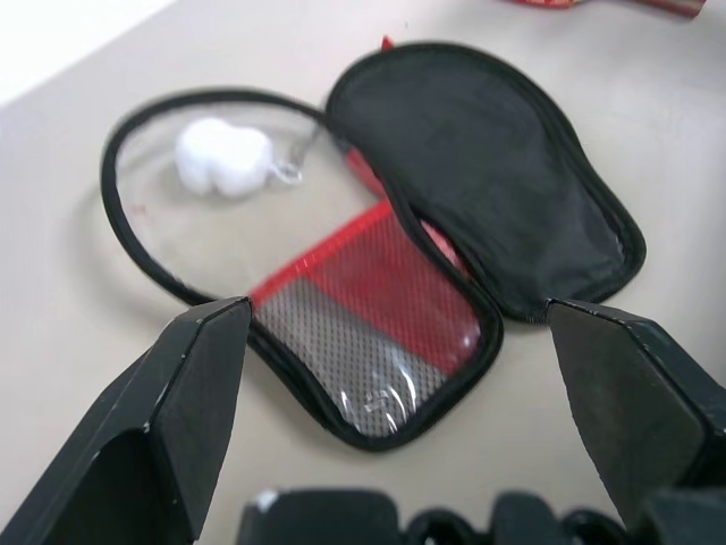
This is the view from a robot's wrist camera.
> How far into the scene is the spot at (575, 145), counting from the camera?
306 mm
> What's the distance from my viewpoint to the case at (487, 169)?
296 mm
> the depth at the spot at (195, 324)?
75 mm
> Q: distance between the case at (487, 169) and the spot at (643, 413)?
248 mm
> What is the direct line distance between the spot at (575, 145) and the spot at (606, 187)?
39 mm
> quick q: the spot at (563, 225) under 600 mm from the cam? True or false?
true
> I want to know how far the spot at (606, 187) is from the camera.
286 mm
